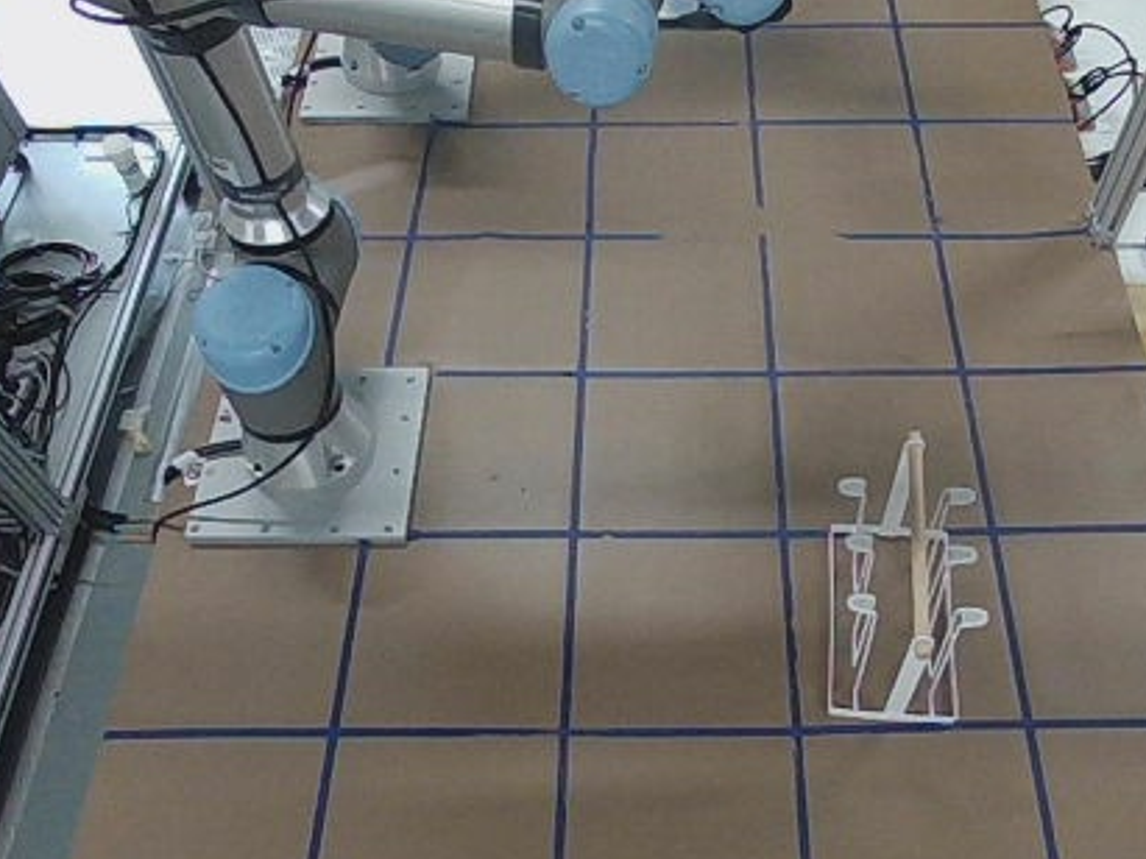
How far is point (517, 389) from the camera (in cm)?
128.7
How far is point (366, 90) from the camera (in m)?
1.55
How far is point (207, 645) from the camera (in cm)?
111.4
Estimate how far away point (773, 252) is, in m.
1.40
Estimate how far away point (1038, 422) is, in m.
1.25
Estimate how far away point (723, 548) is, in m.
1.17
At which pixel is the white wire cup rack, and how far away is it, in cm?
(890, 614), 111.9 cm
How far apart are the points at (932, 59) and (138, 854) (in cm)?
155.0
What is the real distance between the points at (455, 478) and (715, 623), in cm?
36.1
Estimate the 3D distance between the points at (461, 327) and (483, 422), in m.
0.16
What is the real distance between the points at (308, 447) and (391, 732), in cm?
33.5
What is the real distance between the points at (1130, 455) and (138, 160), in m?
2.36
